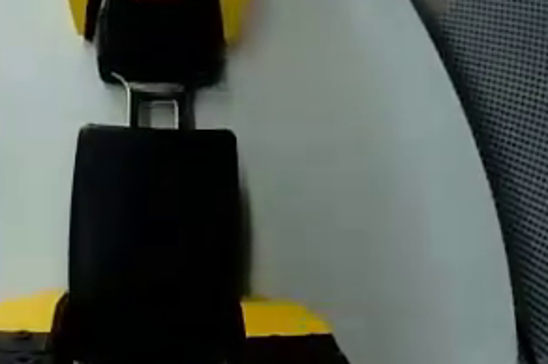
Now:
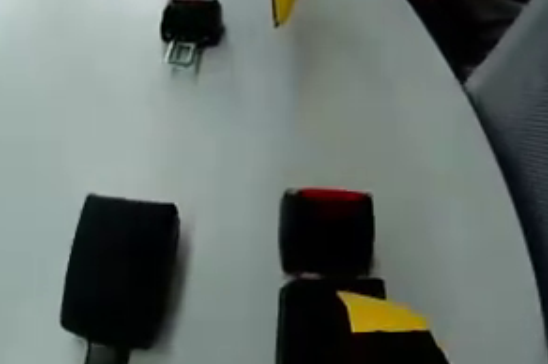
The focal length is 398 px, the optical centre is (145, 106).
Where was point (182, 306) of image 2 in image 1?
out of view
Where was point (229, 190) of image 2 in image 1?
[40, 40]
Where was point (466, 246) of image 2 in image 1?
[384, 111]
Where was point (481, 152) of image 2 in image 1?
[398, 1]
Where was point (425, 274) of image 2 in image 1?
[322, 146]
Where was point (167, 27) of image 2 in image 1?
out of view
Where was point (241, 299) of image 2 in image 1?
[43, 178]
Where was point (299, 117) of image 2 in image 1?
out of view
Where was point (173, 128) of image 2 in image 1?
out of view
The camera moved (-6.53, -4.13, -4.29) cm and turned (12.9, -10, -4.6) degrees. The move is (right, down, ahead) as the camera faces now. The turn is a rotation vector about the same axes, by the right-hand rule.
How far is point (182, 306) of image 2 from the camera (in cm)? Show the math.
Match in image 1: out of view, so can't triangulate
Depth by eye ≈ 18.2 cm
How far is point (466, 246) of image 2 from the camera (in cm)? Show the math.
Match in image 1: (384, 111)
Lens distortion: too large to triangulate
Depth by eye ≈ 17.3 cm
